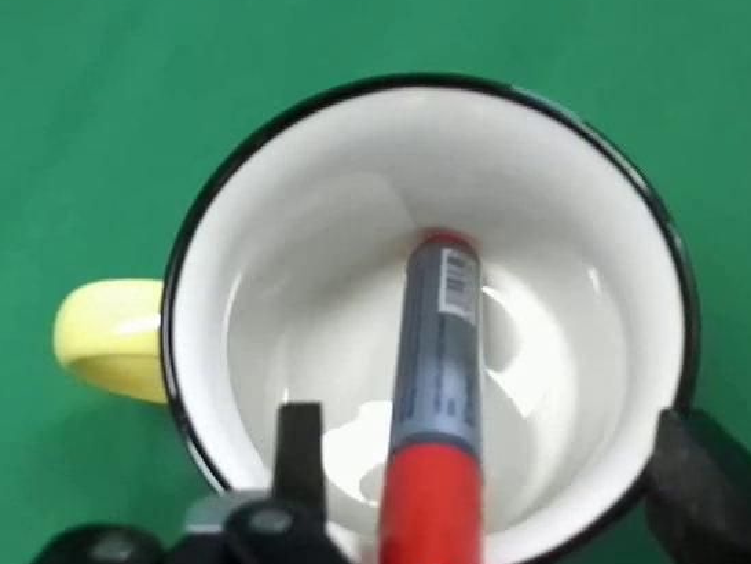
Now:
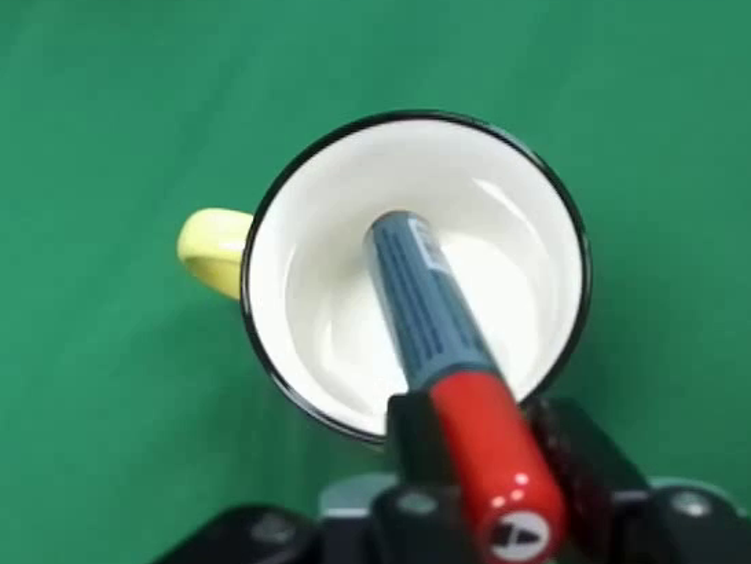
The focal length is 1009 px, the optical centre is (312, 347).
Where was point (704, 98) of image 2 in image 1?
[741, 76]
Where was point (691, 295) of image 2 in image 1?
[730, 335]
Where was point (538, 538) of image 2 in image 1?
moved
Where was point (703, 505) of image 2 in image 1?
on the gripper
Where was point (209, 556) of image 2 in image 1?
on the gripper
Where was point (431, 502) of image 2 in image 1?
on the gripper
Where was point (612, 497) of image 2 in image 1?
on the gripper
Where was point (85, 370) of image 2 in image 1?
out of view
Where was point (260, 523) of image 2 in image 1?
on the gripper
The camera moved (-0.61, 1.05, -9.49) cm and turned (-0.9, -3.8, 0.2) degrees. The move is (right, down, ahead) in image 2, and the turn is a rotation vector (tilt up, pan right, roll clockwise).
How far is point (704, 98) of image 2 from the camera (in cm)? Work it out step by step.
In image 1: (741, 76)
Lens distortion: small
Corrected for the turn = (741, 76) rotated by (0.9, 3.8, -0.2) degrees = (824, 48)
Shift in x = 824 - 704 = 120 px
Pixels from centre = 824 - 312 = 512 px
Depth = (focal length × move right - pixels from centre × move ahead) / shift = (1009 × (-0.61) - 512 × (-9.49)) / 120 = (-615.49 - (-4858.88)) / 120 = 4243.39 / 120 = 35.4 cm
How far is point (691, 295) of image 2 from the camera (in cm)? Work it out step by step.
In image 1: (730, 335)
Lens distortion: small
Corrected for the turn = (730, 335) rotated by (0.9, 3.8, -0.2) degrees = (811, 317)
Shift in x = 811 - 691 = 120 px
Pixels from centre = 811 - 312 = 499 px
Depth = (focal length × move right - pixels from centre × move ahead) / shift = (1009 × (-0.61) - 499 × (-9.49)) / 120 = (-615.49 - (-4735.51)) / 120 = 4120.02 / 120 = 34.3 cm
